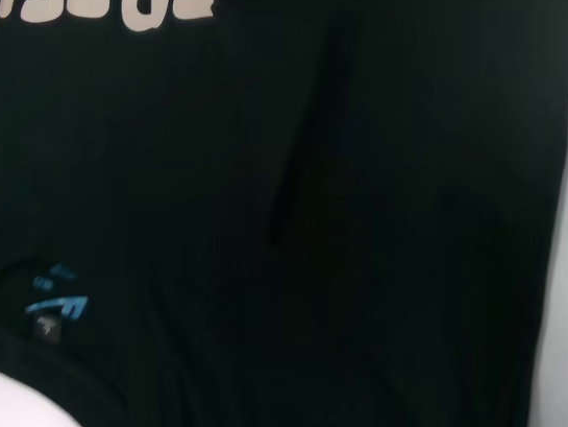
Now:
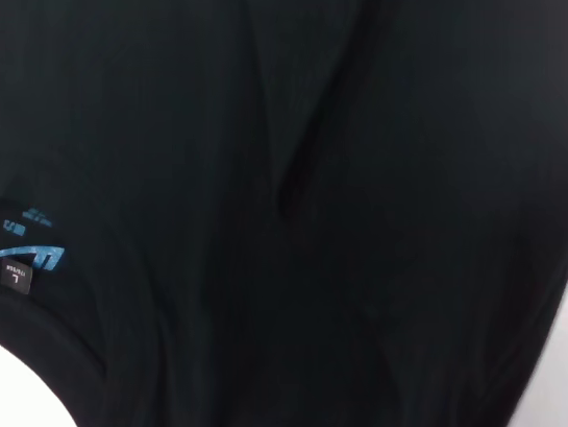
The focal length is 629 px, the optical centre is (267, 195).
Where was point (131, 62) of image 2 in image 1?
[134, 125]
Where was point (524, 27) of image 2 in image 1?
[462, 59]
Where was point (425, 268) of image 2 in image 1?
[400, 282]
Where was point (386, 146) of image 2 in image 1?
[355, 176]
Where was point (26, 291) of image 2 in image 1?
[56, 341]
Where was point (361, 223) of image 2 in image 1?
[340, 247]
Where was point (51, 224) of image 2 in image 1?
[75, 276]
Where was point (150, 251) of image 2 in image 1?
[161, 291]
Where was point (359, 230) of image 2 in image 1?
[339, 253]
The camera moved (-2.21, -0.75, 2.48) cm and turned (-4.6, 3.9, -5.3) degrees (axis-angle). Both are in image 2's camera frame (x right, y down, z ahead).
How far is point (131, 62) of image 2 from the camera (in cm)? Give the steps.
Same point in image 1: (134, 125)
Lens distortion: small
Without the rotation = (134, 125) rotated by (4.6, -3.9, 5.3) degrees = (96, 57)
Shift in x = 96 - 131 = -35 px
Pixels from centre = 96 - 267 = -171 px
Depth = (focal length * move right - pixels from centre * move ahead) / shift = (629 * (-2.21) - (-171) * 2.48) / (-35) = (-1390.09 - (-424.08)) / (-35) = -966.01 / (-35) = 27.6 cm
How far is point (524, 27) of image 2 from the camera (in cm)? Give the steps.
Same point in image 1: (462, 59)
Lens distortion: small
Without the rotation = (462, 59) rotated by (4.6, -3.9, 5.3) degrees = (433, 25)
Shift in x = 433 - 524 = -91 px
Pixels from centre = 433 - 267 = 166 px
Depth = (focal length * move right - pixels from centre * move ahead) / shift = (629 * (-2.21) - 166 * 2.48) / (-91) = (-1390.09 - 411.68) / (-91) = -1801.77 / (-91) = 19.8 cm
